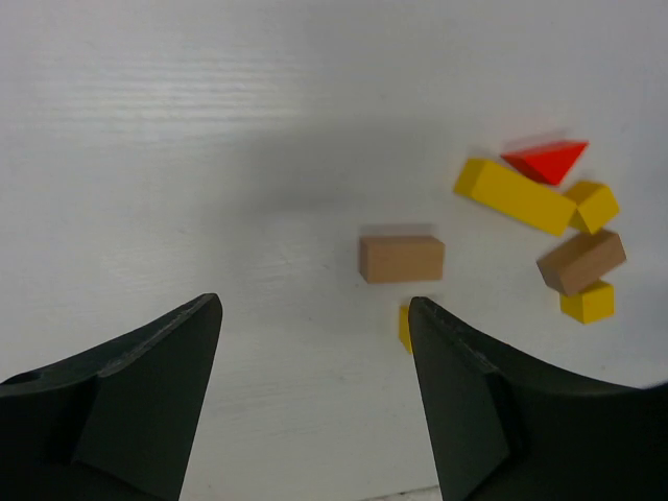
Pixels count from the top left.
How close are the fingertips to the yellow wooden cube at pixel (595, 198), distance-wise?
Looks like 8.7 inches.

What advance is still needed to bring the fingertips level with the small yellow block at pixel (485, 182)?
4.4 inches.

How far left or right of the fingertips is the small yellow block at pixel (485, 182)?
For the small yellow block at pixel (485, 182): 3.9 inches right.

